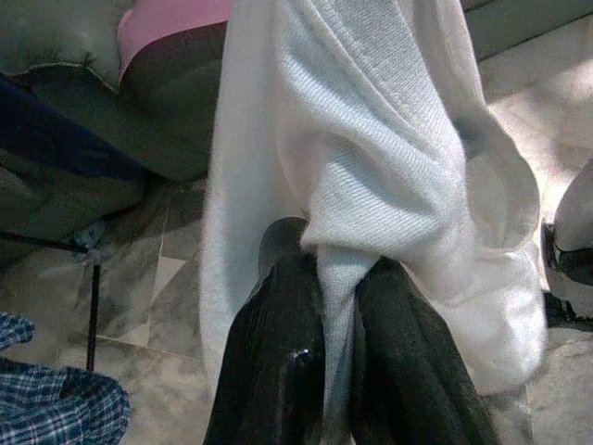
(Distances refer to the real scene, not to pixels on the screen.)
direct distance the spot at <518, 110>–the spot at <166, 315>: 100.3 cm.
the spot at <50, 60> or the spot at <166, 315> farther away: The spot at <166, 315>.
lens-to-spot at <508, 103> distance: 88.8 cm.
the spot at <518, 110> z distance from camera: 87.2 cm.
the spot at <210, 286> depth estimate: 10.6 cm.
